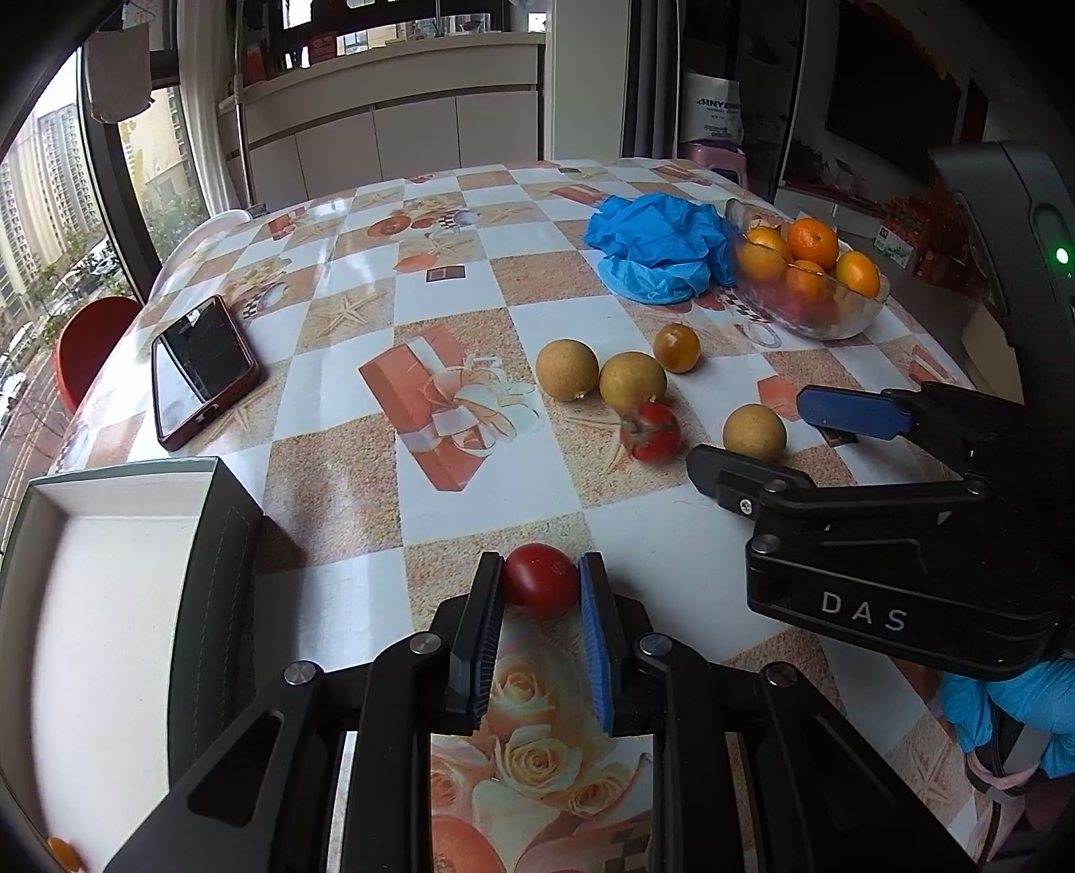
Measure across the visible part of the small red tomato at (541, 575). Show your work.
True size ≈ 2.2 cm
Edges: (541, 543), (541, 620)
Size in the image = 620 − 543 = 77 px
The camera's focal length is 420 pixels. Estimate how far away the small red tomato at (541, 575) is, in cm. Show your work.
Depth = focal length × true size / size in the image = 420 × 2.2 / 77 = 12.0 cm
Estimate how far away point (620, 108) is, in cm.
103.0
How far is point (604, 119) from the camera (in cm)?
106.1
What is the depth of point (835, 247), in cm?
20.2
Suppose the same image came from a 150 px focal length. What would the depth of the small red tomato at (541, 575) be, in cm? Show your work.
Depth = focal length × true size / size in the image = 150 × 2.2 / 77 = 4.3 cm
